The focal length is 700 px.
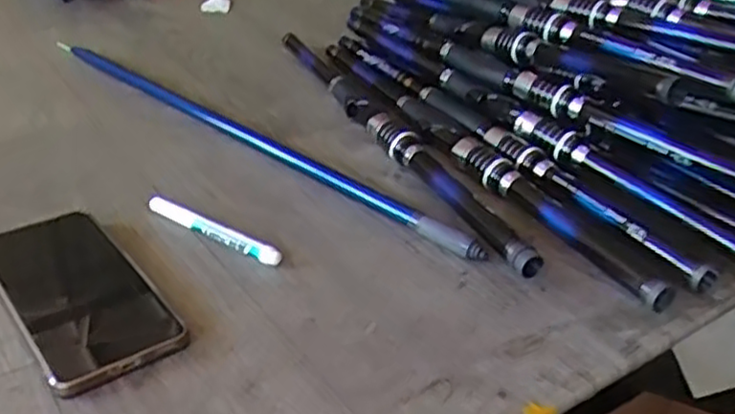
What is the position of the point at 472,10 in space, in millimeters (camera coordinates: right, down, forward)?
(107, -200, 716)

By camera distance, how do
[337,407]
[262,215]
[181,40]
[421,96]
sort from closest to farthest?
[337,407]
[262,215]
[421,96]
[181,40]

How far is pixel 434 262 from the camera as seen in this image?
19.16 inches

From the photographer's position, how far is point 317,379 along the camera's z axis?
1.253 feet

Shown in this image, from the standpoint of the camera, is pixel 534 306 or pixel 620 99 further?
pixel 620 99

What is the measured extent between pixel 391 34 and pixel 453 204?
0.313 metres

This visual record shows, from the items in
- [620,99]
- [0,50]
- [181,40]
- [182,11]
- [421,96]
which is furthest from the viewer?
[182,11]

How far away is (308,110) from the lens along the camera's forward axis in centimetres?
68.8

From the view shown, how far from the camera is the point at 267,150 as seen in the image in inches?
23.70

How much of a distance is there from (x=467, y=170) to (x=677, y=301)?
0.657 ft

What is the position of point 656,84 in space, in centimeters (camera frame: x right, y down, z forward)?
(20.9, -8.8, 51.0)

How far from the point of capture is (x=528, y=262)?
45.4 cm

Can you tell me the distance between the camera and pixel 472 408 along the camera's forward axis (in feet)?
1.215

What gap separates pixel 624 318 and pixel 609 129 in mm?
179

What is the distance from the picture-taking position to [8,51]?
803mm

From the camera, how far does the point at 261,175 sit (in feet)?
1.875

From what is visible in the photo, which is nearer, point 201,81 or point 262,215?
point 262,215

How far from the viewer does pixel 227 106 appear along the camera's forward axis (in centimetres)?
70.2

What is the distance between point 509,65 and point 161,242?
1.136ft

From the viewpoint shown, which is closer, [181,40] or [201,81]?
[201,81]

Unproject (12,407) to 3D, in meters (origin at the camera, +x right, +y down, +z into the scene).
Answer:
(-0.180, 0.102, 0.357)

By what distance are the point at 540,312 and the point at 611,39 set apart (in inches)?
10.86

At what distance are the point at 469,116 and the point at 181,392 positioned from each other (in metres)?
0.376
